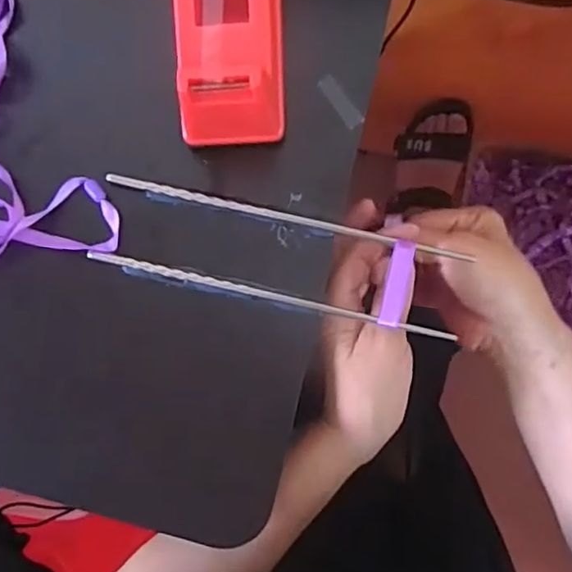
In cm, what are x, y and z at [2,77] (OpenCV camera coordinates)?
(-18.0, -13.2, 38.1)

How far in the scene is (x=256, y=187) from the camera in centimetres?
37.5

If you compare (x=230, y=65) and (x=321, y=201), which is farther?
(x=321, y=201)

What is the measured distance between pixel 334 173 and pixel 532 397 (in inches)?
7.25

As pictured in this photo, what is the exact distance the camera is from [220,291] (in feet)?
1.201

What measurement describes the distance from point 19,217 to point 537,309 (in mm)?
321

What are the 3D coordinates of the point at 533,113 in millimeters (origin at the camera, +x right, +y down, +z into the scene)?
(355, -248, 929)

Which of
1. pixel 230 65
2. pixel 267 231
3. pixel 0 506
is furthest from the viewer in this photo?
pixel 0 506

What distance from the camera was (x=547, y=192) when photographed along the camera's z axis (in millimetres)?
998

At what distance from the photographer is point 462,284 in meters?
0.376

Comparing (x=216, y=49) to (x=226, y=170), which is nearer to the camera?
(x=216, y=49)

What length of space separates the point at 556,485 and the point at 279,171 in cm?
26.5

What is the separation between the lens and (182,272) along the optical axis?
1.192ft

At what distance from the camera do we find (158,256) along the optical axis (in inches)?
15.33

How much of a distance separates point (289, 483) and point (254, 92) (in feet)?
0.745

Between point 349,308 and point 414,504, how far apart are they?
0.222 metres

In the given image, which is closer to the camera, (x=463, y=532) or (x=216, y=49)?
(x=216, y=49)

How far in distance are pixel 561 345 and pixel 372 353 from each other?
11.5cm

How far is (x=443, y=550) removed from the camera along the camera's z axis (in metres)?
0.491

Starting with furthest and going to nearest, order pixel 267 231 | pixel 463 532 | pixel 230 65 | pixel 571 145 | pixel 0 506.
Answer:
pixel 571 145 > pixel 0 506 > pixel 463 532 > pixel 267 231 > pixel 230 65

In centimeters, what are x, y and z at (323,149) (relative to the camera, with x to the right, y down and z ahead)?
(2.2, -8.3, 37.8)

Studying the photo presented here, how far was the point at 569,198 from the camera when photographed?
0.996 m

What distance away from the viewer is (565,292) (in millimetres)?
969
